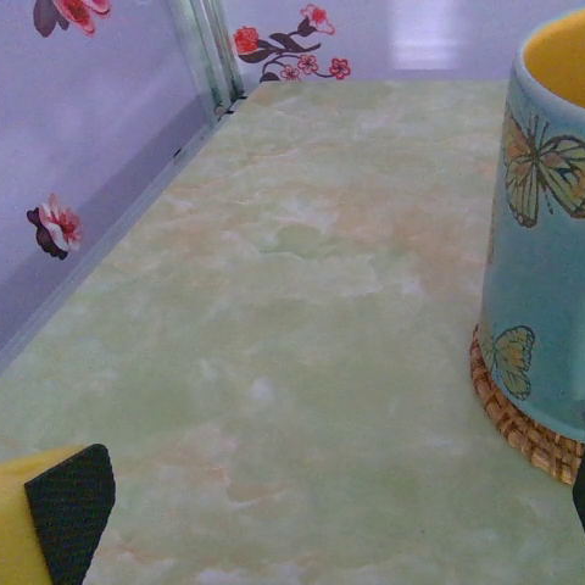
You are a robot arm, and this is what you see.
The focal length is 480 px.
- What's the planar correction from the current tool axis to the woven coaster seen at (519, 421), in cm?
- Right 6.5 cm, then down 5.4 cm.
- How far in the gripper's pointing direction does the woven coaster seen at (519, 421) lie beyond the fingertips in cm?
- Approximately 6.2 cm.
